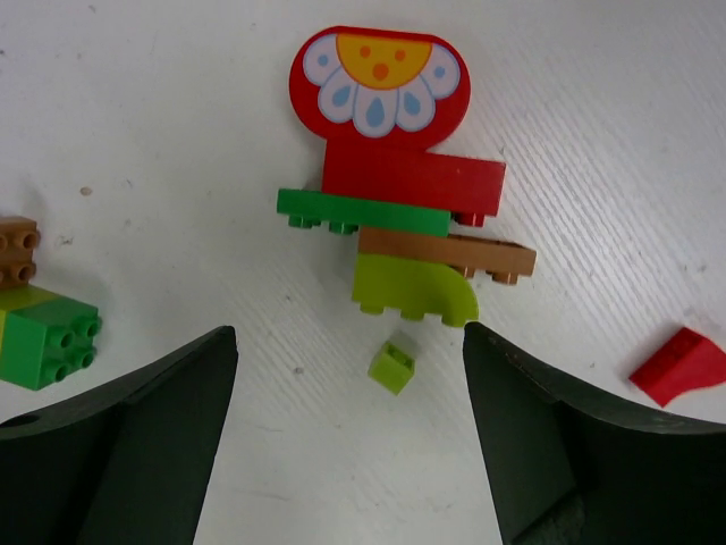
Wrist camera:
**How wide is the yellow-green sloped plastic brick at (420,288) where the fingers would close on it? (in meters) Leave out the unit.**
0.022

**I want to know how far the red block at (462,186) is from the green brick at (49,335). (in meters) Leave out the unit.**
0.182

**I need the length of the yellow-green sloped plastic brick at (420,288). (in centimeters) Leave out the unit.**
4.5

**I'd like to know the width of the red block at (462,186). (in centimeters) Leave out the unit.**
1.9

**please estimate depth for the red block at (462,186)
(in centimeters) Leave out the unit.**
15.7

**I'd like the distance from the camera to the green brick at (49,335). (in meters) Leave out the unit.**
0.190

